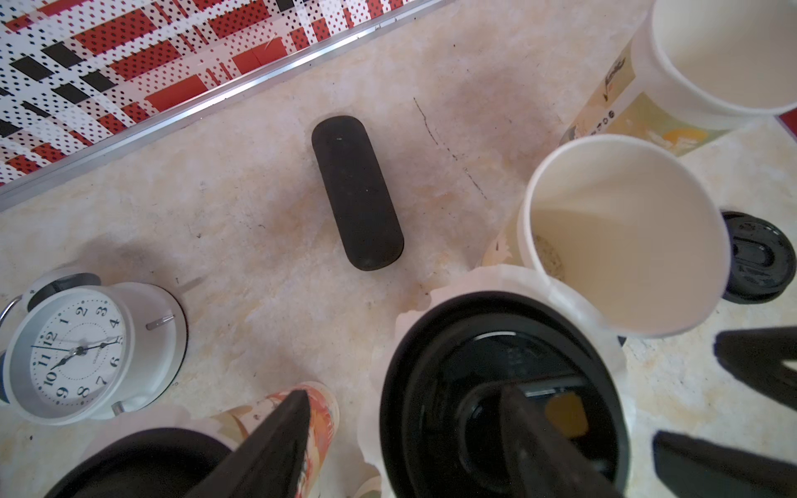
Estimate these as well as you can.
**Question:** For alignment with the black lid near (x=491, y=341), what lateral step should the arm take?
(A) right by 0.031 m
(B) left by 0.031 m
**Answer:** A

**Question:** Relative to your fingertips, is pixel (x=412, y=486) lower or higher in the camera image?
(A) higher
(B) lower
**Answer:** B

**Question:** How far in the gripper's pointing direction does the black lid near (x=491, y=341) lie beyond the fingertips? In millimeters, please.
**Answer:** 12 mm

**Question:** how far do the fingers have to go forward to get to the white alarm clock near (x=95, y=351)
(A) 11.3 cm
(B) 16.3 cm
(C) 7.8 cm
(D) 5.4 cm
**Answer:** A

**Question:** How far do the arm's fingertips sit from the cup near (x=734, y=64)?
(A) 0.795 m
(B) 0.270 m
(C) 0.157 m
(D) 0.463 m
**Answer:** B

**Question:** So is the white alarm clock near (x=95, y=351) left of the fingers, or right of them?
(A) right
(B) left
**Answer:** B

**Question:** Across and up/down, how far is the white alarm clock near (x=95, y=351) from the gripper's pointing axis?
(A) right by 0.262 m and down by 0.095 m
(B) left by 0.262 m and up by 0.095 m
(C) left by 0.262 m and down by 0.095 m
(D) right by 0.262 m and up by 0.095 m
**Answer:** C

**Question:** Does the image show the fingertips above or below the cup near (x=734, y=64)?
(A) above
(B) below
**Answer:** B

